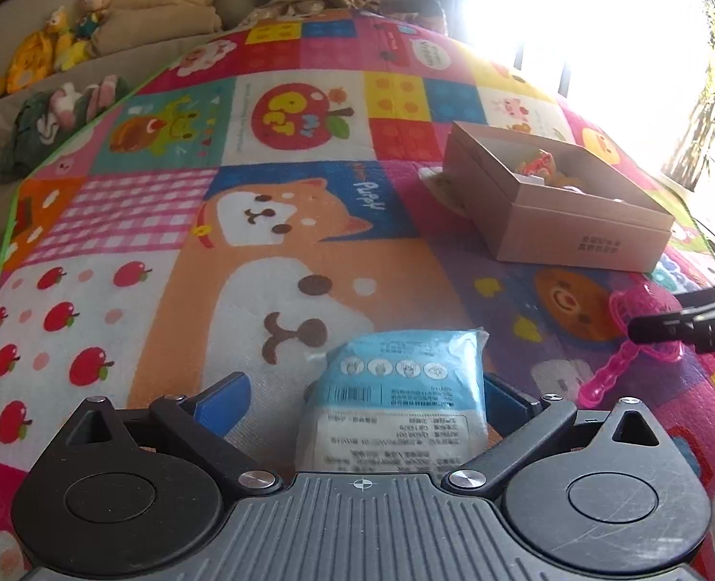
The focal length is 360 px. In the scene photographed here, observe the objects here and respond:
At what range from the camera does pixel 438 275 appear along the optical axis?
0.251 m

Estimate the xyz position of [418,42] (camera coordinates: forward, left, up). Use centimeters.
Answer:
(53.1, -10.9, 45.0)

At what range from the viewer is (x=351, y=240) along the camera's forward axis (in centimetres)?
28.3

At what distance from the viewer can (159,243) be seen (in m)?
0.266

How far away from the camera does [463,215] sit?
0.329 metres

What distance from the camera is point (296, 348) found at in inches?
7.59

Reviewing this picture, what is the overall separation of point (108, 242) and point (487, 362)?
316mm

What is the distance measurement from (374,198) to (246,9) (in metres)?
1.085

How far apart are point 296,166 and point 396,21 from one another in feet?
1.461

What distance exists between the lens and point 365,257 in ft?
0.866

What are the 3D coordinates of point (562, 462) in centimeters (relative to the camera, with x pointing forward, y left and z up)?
(6.0, -4.3, -3.6)

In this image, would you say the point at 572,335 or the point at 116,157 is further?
the point at 116,157

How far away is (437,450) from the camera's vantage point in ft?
0.299

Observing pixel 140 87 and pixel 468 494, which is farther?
pixel 140 87

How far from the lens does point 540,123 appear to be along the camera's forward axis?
53.1 centimetres

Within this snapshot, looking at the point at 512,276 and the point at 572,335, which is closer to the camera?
the point at 572,335

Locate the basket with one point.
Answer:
(642, 308)

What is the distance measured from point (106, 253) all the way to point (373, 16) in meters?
0.653
